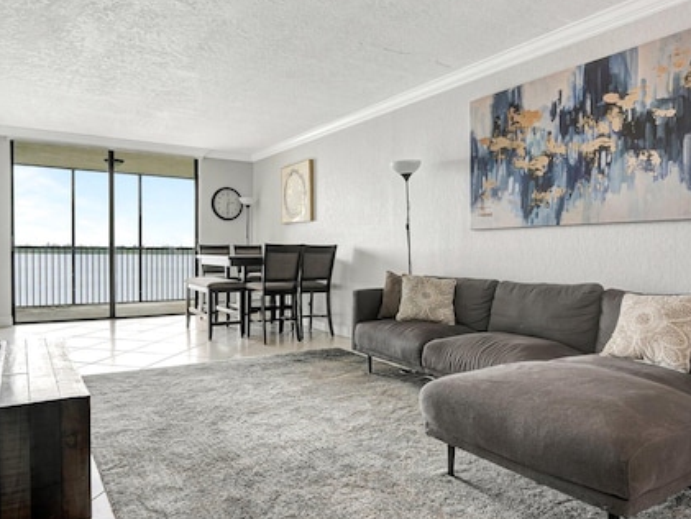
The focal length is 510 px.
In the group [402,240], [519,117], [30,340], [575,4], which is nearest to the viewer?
[30,340]

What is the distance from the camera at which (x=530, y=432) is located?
6.01ft

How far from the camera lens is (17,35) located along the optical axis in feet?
10.7

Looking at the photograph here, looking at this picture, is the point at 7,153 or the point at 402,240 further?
the point at 7,153

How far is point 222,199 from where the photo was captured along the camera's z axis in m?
7.69

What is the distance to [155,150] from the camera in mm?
6987

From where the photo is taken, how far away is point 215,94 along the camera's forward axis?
15.5 ft

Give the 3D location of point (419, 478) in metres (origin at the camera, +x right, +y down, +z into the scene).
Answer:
(0.30, 0.91, 2.20)

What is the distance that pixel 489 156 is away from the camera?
13.3ft

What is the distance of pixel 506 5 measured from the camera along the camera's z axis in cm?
317

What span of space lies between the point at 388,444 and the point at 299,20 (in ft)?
8.44

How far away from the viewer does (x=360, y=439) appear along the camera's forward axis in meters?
2.62

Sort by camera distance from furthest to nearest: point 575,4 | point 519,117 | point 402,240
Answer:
point 402,240 → point 519,117 → point 575,4

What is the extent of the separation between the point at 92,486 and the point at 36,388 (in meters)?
0.51

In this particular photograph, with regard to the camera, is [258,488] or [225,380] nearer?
[258,488]

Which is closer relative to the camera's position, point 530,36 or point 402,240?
point 530,36

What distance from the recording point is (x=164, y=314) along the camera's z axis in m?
7.18

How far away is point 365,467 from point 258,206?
5891 millimetres

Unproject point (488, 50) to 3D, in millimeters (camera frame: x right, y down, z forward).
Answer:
(1040, -1550, 3866)

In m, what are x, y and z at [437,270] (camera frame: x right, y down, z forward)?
(0.79, 0.09, 4.62)

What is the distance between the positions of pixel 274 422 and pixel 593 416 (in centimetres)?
165

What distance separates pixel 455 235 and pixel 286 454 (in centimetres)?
261

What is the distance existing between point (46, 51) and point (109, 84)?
2.53ft
